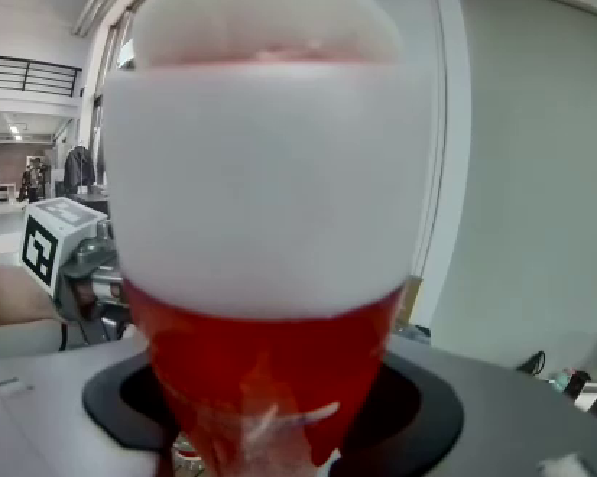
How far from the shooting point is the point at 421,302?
2.852ft

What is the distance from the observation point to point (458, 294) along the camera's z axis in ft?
3.231

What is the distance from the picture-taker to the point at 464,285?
0.966 metres

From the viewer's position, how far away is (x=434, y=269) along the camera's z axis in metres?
0.832

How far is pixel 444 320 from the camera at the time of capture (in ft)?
3.401

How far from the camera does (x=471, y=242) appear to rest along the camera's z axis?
921 millimetres

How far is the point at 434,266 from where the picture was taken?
830mm

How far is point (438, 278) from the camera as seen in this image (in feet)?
2.715

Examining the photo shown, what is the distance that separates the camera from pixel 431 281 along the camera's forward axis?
841 millimetres
